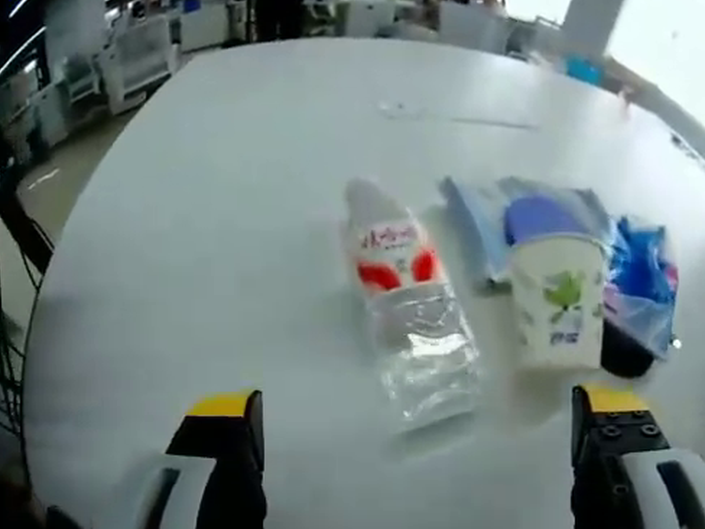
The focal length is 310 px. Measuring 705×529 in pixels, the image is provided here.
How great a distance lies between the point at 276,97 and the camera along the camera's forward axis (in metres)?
0.42

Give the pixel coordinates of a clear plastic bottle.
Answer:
[408, 304]

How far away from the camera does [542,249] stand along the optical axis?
6.24 inches

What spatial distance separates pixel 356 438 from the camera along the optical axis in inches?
6.12

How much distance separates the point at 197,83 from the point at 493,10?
5.130ft

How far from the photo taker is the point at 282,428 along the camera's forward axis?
158 mm

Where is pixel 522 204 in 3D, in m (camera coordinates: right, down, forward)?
(0.164, -0.060, 0.262)

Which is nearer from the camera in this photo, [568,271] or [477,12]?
[568,271]

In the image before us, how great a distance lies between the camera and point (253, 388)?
173 mm

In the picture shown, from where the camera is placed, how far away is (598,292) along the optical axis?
0.14 meters

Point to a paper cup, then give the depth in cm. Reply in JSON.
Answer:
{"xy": [558, 299], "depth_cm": 14.3}

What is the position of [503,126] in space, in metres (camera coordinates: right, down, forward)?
(0.229, -0.220, 0.404)

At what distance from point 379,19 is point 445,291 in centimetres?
301.4

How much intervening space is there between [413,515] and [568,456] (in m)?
0.11

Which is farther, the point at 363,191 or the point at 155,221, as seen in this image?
the point at 155,221

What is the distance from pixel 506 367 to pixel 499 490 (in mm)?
85

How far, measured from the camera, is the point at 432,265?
162 millimetres

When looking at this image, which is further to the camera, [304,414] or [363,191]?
[363,191]

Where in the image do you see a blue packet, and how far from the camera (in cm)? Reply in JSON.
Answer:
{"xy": [639, 275], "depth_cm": 17.2}

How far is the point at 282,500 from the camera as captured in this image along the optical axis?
0.13m
